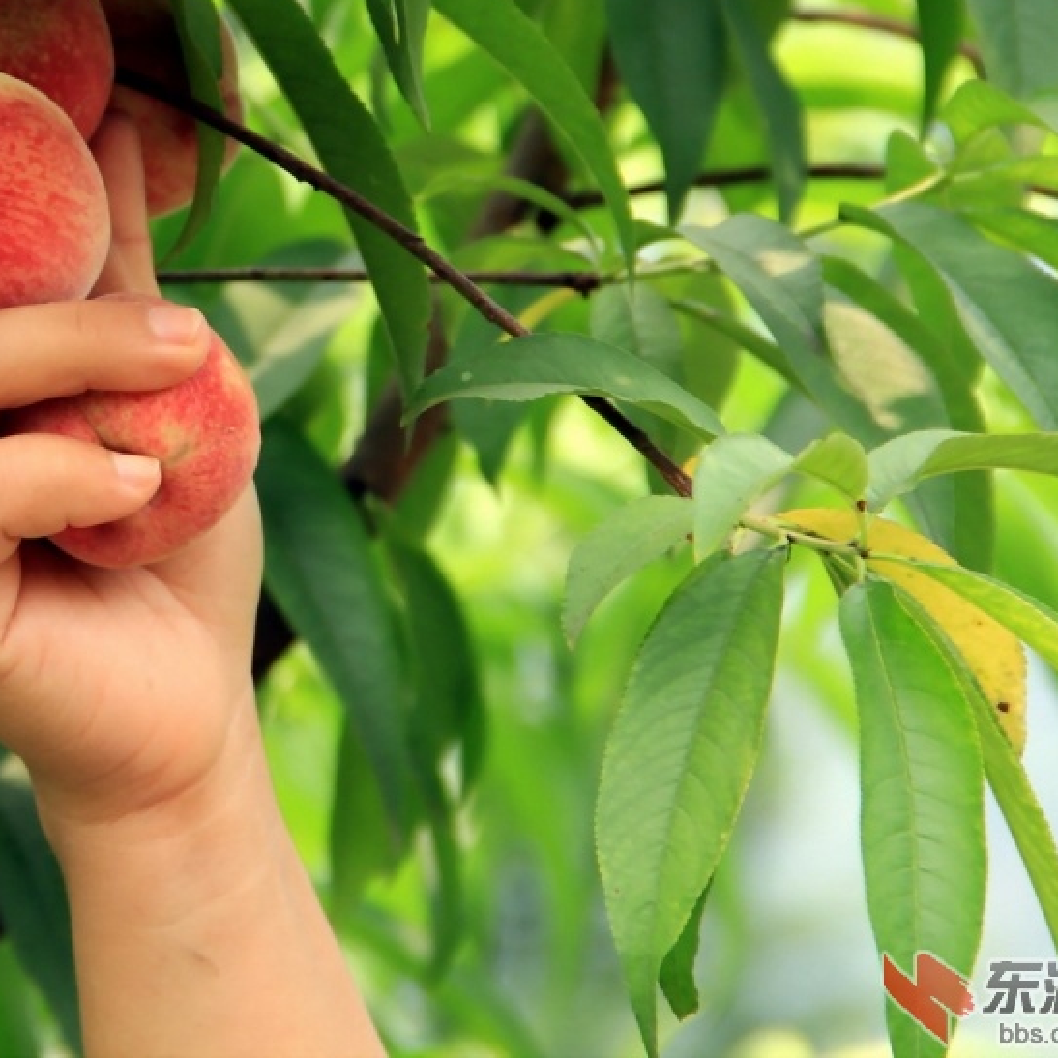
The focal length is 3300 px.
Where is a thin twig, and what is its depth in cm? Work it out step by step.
Pixel: (411, 250)
Opposite edges: (122, 68), (689, 480)
Size in the image = √((689 - 122)² + (480 - 68)²) = 701 px
Physical size ≈ 14.0 cm
Distance from the camera = focal length · physical size / size in the image = 3300 · 14.0 / 701 = 65.9 cm
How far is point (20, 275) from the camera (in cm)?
63.6
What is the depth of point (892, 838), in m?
0.576
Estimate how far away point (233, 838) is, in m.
0.714
